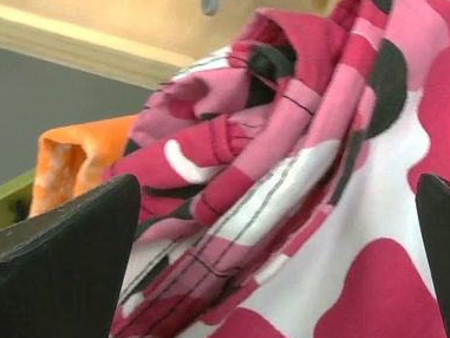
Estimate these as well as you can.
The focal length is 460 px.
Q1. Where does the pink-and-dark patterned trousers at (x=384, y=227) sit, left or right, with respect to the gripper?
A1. Right for the pink-and-dark patterned trousers at (x=384, y=227).

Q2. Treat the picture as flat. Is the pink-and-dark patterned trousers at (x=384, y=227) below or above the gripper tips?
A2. In the picture, the pink-and-dark patterned trousers at (x=384, y=227) is below the gripper tips.

